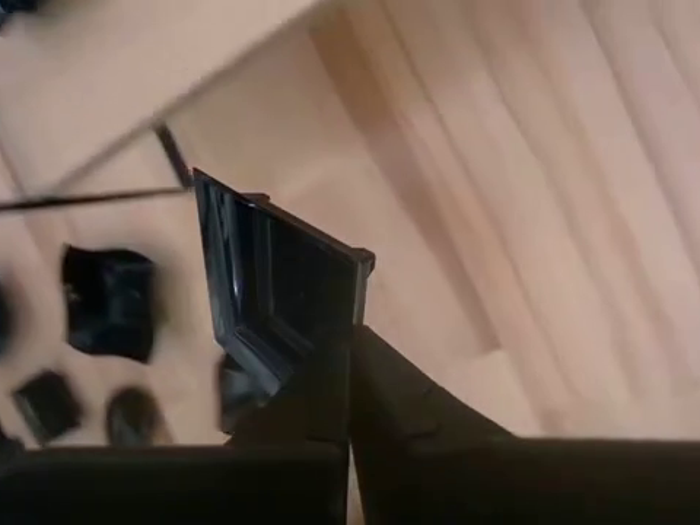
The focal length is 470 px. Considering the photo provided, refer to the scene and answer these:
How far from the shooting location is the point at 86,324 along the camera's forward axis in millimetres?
338

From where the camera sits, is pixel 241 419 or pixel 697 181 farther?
pixel 241 419

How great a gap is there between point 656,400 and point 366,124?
0.24 metres

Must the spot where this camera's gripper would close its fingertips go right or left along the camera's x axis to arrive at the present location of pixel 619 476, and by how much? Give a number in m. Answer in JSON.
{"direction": "right", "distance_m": 0.021}

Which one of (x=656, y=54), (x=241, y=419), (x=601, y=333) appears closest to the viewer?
(x=656, y=54)

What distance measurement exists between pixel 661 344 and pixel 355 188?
0.21 meters

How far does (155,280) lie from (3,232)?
162 mm

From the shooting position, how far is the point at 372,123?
1.025ft

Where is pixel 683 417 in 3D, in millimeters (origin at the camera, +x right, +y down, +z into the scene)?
(197, 93, 301)

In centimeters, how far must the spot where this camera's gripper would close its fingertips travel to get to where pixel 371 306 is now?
22.4

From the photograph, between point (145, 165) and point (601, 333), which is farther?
point (145, 165)

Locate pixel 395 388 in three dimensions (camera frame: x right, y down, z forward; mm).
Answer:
(7, 20, 75)

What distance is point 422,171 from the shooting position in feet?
1.02

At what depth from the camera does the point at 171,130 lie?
343 mm

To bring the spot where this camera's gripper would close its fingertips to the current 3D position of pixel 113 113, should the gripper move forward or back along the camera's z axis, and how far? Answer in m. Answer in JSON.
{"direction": "forward", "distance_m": 0.076}

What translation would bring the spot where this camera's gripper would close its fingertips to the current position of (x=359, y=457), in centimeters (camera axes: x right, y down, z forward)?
(0.3, 1.6, -2.3)

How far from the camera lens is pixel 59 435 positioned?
0.40 m

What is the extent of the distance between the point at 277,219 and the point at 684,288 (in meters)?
0.26

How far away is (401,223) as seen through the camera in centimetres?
31.9

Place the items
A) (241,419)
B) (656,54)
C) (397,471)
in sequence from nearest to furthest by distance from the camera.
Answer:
(397,471) < (656,54) < (241,419)

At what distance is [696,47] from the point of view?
0.883 feet

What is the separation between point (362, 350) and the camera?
90mm

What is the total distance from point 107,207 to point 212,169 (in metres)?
0.10

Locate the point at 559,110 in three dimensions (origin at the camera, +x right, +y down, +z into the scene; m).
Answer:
(0.120, -0.089, 0.288)

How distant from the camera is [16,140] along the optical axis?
19.8 cm

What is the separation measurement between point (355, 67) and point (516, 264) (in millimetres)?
163

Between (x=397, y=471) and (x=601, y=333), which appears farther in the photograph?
(x=601, y=333)
